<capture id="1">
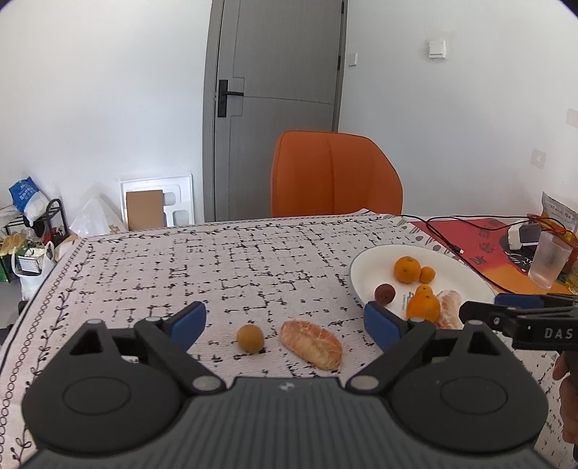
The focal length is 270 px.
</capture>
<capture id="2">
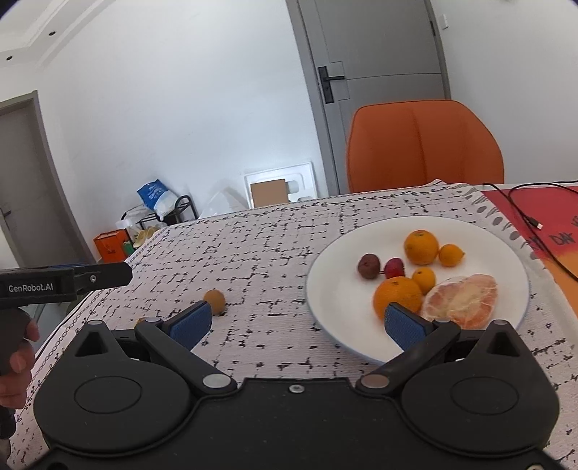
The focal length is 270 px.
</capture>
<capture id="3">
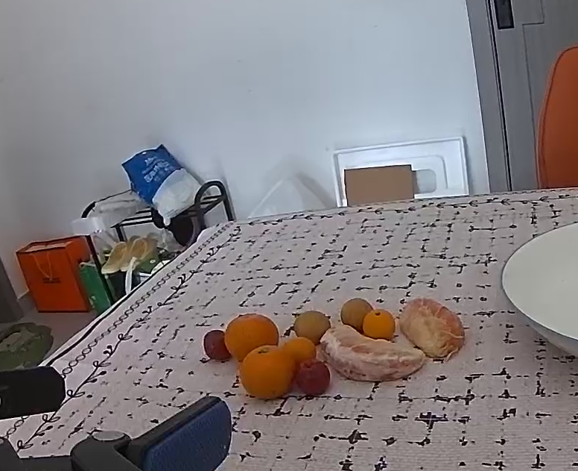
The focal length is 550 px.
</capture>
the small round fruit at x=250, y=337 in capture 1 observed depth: 234 mm
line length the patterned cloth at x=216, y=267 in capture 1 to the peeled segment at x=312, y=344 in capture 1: 179 mm
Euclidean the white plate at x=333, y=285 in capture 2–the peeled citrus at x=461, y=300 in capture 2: 120 mm
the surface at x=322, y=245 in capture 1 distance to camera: 430 mm
